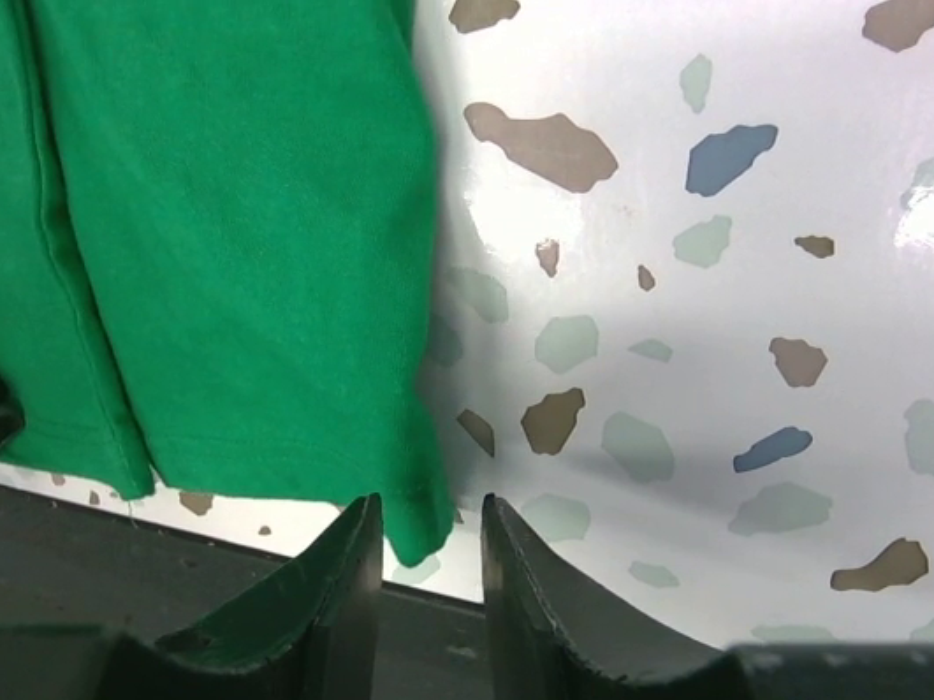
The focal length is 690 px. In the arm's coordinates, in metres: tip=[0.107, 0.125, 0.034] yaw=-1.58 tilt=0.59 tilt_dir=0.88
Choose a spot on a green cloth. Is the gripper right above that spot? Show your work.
Green cloth: at (229, 150)
Going straight down, the gripper lands at: (484, 447)
Gap right in the image ≈ -0.059 m
Gap up in the image ≈ 0.067 m
Image right, in the arm's axes = (cos(yaw), sin(yaw)) = (cos(-1.58), sin(-1.58)) = (-0.009, -1.000)
Image up, in the arm's axes = (-sin(yaw), cos(yaw)) = (1.000, -0.009)
Move = gap right × image right + gap up × image up = -0.059 × (-0.009, -1.000) + 0.067 × (1.000, -0.009) = (0.068, 0.058) m
Target = tip + move = (0.107, 0.125) + (0.068, 0.058) = (0.175, 0.183) m
Distance to move = √(0.068² + 0.058²) = 0.089 m
Lined up (within 0.02 m)? 0.089 ≥ 0.02, so no
